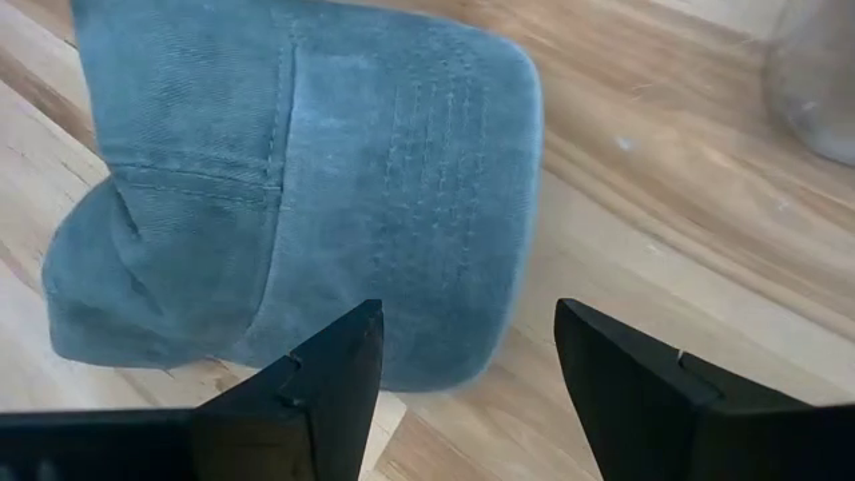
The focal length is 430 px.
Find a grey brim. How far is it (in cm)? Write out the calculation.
Position in the image: (322, 127)
Endpoints: (111, 174), (533, 211)
Span in pixels = √((533 - 111)² + (211 - 174)²) = 424 px
True span ≈ 12.2 cm
Distance from the camera = focal length · true span / span in pixels = 430 · 12.2 / 424 = 12.4 cm
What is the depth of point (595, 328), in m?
0.09
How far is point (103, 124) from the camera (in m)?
0.12
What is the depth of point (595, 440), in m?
0.09
